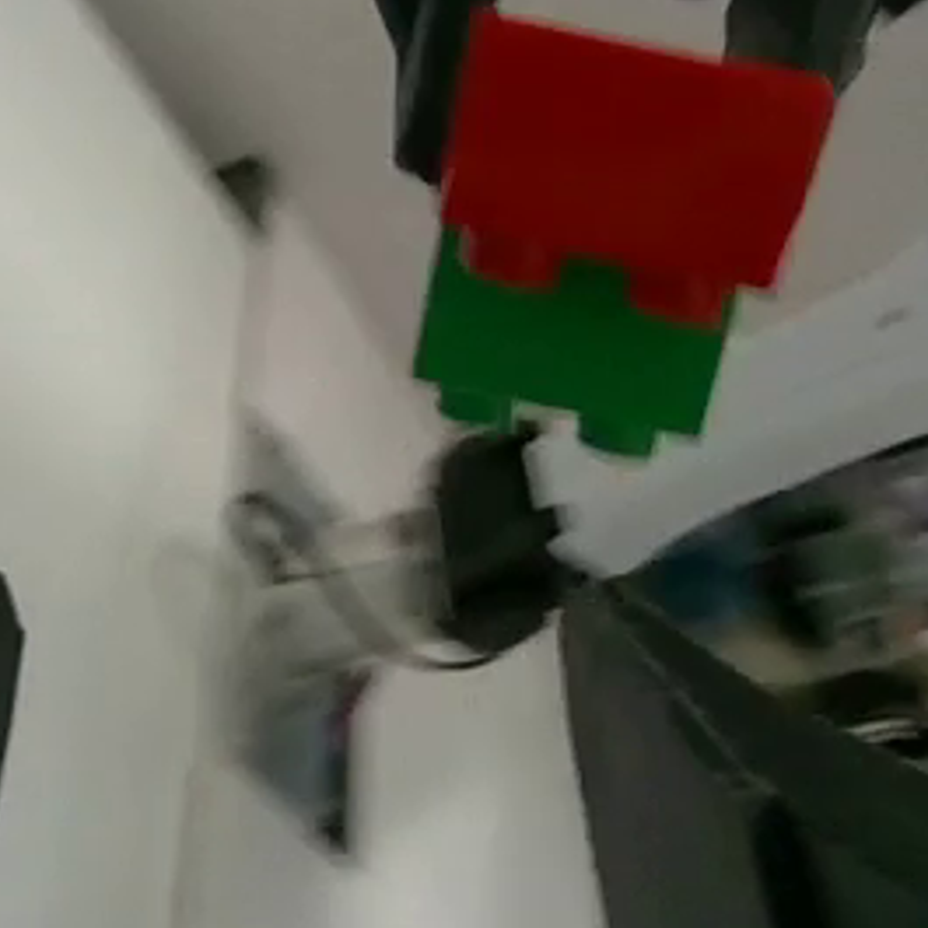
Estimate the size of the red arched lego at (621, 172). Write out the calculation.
Real size ≈ 3.2 cm
Opposite edges: (449, 140), (800, 207)
Size in pixels = √((800 − 449)² + (207 − 140)²) = 357 px
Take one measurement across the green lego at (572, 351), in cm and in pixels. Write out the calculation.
Real size ≈ 3.0 cm
Opposite edges: (426, 320), (711, 381)
Size in pixels = √((711 − 426)² + (381 − 320)²) = 291 px
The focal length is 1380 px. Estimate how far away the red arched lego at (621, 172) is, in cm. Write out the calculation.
Distance = focal length × real size ÷ size in pixels = 1380 × 3.2 ÷ 357 = 12.4 cm
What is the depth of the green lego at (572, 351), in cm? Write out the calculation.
Distance = focal length × real size ÷ size in pixels = 1380 × 3.0 ÷ 291 = 14.2 cm
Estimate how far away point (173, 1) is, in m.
0.761
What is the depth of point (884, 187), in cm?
84.2
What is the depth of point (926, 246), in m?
0.500
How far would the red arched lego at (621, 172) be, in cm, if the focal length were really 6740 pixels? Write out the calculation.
Distance = focal length × real size ÷ size in pixels = 6740 × 3.2 ÷ 357 = 60.4 cm
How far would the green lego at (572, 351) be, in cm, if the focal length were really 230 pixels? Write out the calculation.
Distance = focal length × real size ÷ size in pixels = 230 × 3.0 ÷ 291 = 2.4 cm
